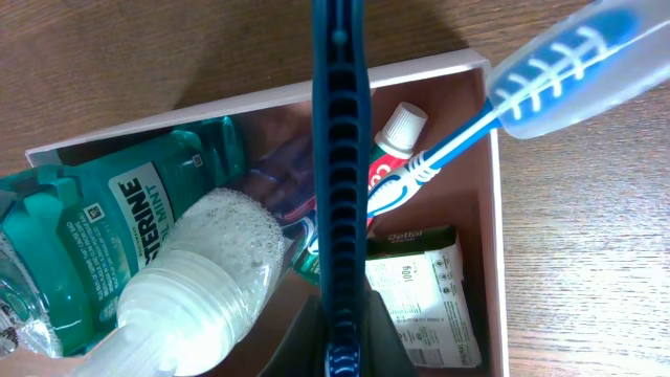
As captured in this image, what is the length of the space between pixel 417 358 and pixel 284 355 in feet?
0.596

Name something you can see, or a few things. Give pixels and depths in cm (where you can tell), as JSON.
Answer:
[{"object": "toothpaste cap", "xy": [401, 125], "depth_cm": 16.8}, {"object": "blue comb", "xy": [340, 157]}, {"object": "desk", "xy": [586, 261], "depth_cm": 18.8}, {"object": "container", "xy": [495, 261]}]

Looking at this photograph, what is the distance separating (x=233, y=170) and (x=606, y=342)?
251 mm

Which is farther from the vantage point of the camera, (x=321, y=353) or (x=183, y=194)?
(x=183, y=194)

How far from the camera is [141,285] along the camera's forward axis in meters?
0.108

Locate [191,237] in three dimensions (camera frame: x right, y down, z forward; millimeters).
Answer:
(-49, 17, 119)

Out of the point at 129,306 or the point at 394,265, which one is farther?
the point at 394,265

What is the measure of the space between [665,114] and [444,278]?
125mm

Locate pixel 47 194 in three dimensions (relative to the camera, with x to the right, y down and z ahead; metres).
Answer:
(-0.100, 0.002, 0.118)

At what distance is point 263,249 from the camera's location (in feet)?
0.392

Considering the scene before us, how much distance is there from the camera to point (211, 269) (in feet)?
0.375

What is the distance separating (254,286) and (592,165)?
0.171 m

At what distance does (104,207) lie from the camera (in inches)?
5.20

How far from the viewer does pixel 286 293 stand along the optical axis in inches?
10.38

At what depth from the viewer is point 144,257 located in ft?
0.491

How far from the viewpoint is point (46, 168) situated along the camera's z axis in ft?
0.425

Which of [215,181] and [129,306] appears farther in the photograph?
[215,181]

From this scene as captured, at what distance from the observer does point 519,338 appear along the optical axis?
0.725 ft
